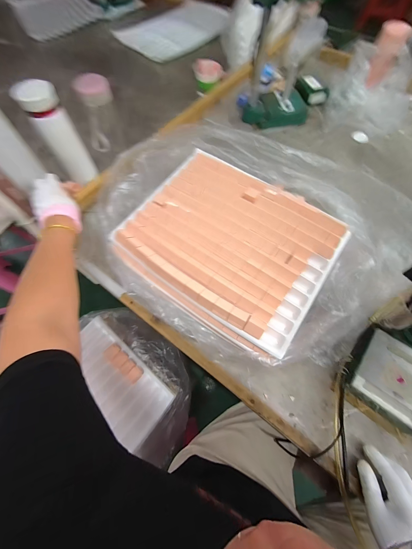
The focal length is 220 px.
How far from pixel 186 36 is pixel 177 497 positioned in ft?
4.392

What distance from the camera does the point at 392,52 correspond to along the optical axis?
2.215ft

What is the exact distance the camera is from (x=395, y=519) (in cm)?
29.8

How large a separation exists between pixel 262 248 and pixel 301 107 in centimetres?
57.7

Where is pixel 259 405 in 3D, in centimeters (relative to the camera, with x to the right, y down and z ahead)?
(9.4, 23.0, 38.6)

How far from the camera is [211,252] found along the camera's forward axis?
41.9 centimetres

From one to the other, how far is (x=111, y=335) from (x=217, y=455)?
14.69 inches

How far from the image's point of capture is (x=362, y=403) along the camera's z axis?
1.320 feet

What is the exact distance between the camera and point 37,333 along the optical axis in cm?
24.9

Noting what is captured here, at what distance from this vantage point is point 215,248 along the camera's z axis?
42.1cm

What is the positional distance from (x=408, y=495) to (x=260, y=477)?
0.229 m

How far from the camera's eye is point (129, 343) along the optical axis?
636 millimetres

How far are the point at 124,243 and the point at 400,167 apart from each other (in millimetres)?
785

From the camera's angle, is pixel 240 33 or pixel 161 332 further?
pixel 240 33

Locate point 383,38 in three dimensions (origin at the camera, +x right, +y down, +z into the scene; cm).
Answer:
(54.9, -73.2, 68.3)

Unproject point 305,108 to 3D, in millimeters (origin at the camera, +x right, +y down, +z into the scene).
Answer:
(313, -519, 690)

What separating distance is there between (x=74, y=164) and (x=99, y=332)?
42.3 cm

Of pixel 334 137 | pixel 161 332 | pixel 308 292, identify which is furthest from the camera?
pixel 334 137

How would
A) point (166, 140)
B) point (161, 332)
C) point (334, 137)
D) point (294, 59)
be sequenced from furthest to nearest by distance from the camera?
point (334, 137), point (294, 59), point (166, 140), point (161, 332)

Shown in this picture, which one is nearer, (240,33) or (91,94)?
(91,94)

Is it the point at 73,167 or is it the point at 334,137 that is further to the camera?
the point at 334,137

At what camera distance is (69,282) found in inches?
13.18

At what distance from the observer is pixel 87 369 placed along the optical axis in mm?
553
